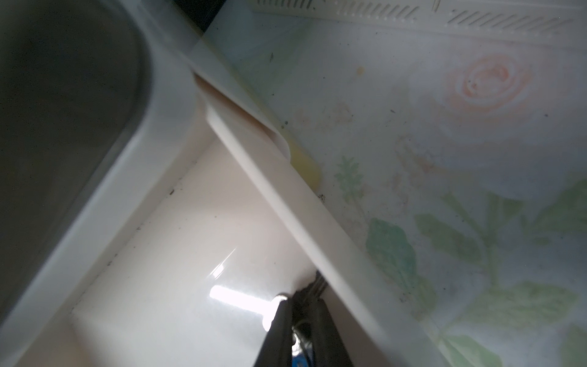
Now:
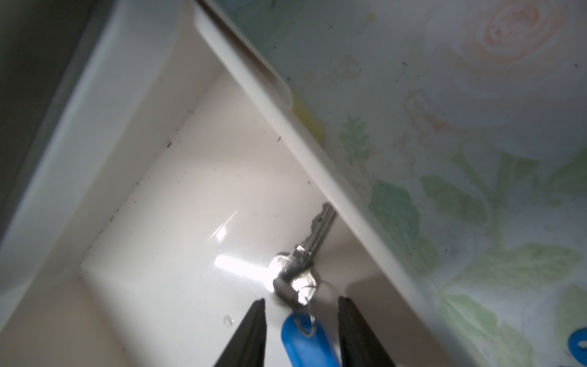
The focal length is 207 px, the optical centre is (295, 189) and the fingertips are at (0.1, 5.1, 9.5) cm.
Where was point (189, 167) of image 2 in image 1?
[190, 214]
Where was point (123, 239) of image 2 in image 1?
[120, 283]
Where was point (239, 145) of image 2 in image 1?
[240, 191]
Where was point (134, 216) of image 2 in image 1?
[132, 259]
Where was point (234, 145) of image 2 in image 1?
[234, 191]
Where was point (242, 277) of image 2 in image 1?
[242, 312]
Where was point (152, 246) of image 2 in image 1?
[147, 289]
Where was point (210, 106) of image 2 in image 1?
[213, 156]
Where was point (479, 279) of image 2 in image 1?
[480, 319]
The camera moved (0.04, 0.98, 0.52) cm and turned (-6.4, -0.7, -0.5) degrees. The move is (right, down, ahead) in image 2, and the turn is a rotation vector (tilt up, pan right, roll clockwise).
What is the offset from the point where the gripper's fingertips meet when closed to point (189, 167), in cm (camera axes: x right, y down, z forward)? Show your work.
Same point in image 1: (190, 214)
Lens distortion: small, but non-square pixels can throw off triangulation
Estimated depth ≈ 10.9 cm
Right of the camera = (x − centre x) × depth / focal length = (189 − 295) × 10.9 / 207 = -5.6 cm
Down from the camera = (y − centre y) × depth / focal length = (167 − 189) × 10.9 / 207 = -1.2 cm
From the fingertips = (right, down, depth) − fingertips = (-5.6, -1.2, 10.9) − (0.1, 5.1, 9.5) = (-5.7, -6.3, 1.4) cm
Is that point where the fingertips would close? no
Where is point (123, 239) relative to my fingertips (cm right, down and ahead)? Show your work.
Same point in image 1: (120, 283)
Lens distortion: small, but non-square pixels can throw off triangulation
Estimated depth ≈ 12.8 cm
Right of the camera ≈ -10.7 cm
Down from the camera ≈ 2.9 cm
From the fingertips = (right, down, depth) − fingertips = (-10.7, 2.9, 12.8) − (0.1, 5.1, 9.5) = (-10.8, -2.2, 3.3) cm
Is that point where the fingertips would close? no
